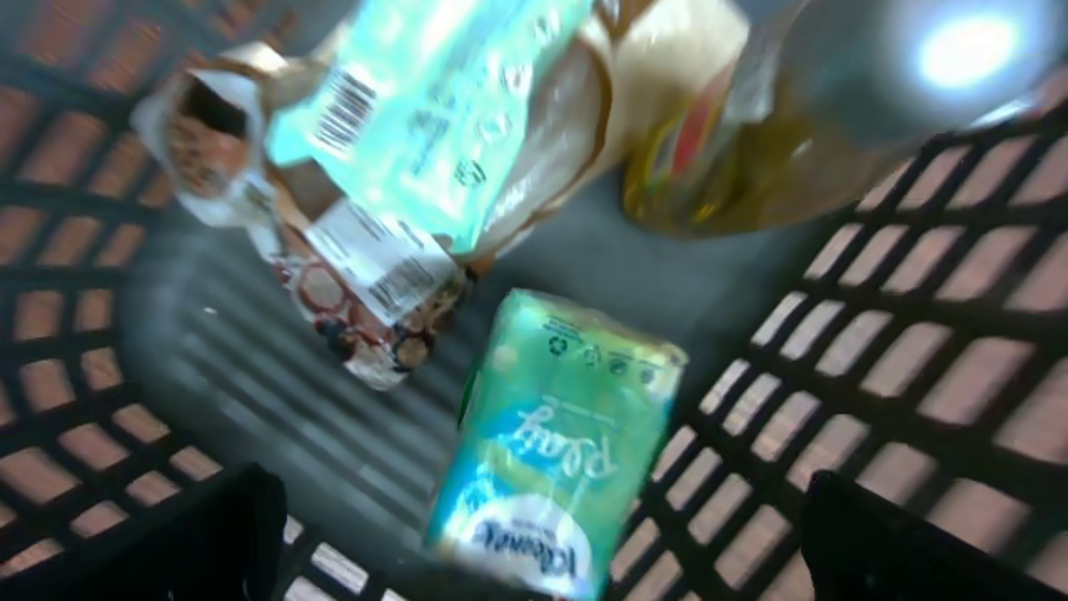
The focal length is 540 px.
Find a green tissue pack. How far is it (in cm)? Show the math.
Position in the image: (551, 441)
Opposite edges: (464, 411), (643, 480)
Size in the image = √((643 - 464)² + (480 - 411)²) = 192 px
Physical size ≈ 4.9 cm
Distance from the camera = focal length · physical size / size in the image = 540 · 4.9 / 192 = 13.8 cm
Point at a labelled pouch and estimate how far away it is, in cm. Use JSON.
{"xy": [359, 292], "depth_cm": 21.7}
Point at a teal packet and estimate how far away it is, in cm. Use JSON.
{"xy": [441, 101], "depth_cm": 17.7}
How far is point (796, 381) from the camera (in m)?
0.195
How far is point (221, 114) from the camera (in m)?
0.203
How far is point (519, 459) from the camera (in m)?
0.135
